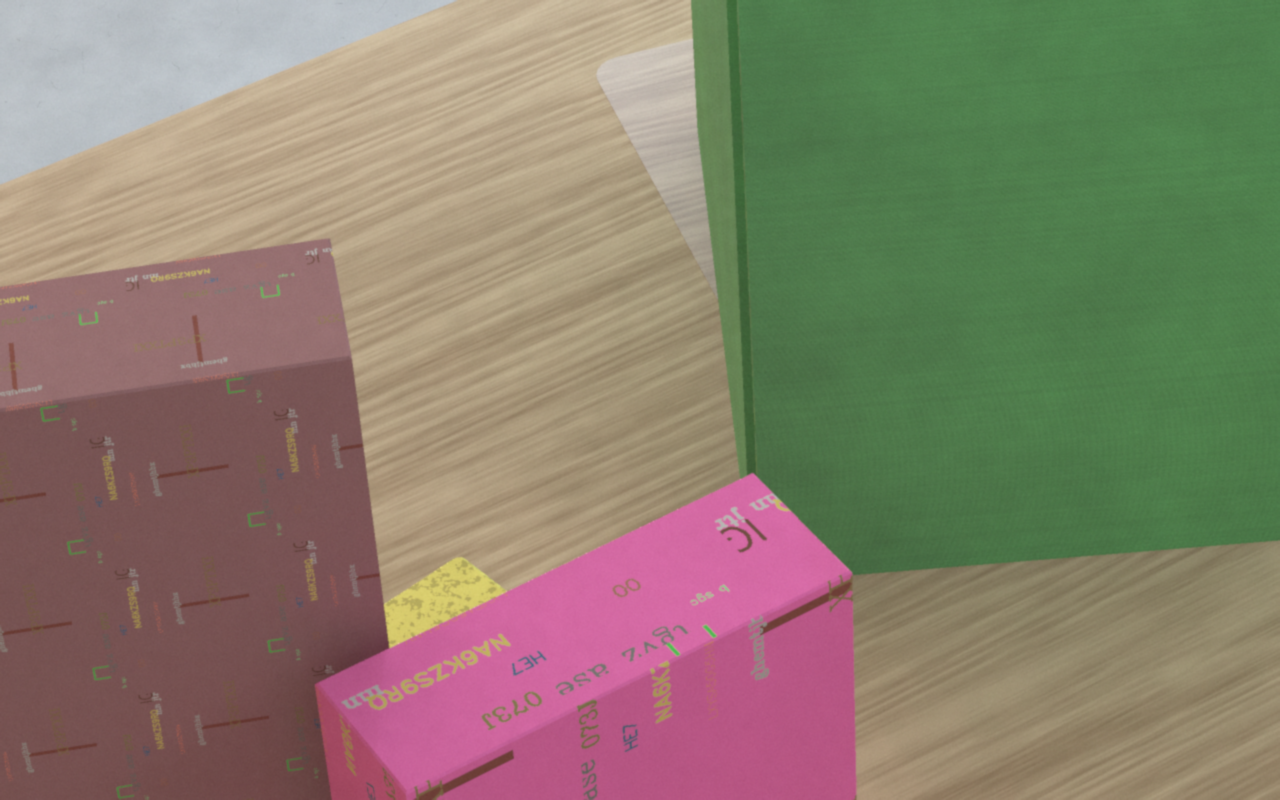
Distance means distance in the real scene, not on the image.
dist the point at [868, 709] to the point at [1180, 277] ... 0.2 m
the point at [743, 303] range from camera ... 1.5 m
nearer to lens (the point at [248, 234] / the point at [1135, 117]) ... the point at [1135, 117]
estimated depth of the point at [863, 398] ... 1.5 m
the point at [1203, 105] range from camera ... 1.4 m
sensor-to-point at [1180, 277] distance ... 1.5 m
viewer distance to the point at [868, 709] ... 1.5 m
